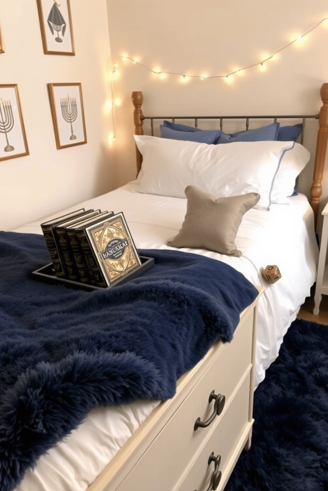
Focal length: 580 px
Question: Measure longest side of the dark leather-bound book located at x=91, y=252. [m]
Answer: 0.22

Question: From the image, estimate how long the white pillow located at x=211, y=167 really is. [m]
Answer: 0.81

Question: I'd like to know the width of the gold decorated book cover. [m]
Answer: 0.14

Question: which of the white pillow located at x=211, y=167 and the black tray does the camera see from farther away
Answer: white pillow

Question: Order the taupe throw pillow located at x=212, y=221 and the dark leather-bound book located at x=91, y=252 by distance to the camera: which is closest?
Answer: dark leather-bound book

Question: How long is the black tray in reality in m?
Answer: 0.45

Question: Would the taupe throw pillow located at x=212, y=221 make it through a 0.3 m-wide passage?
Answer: No

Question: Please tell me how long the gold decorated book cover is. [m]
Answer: 0.21

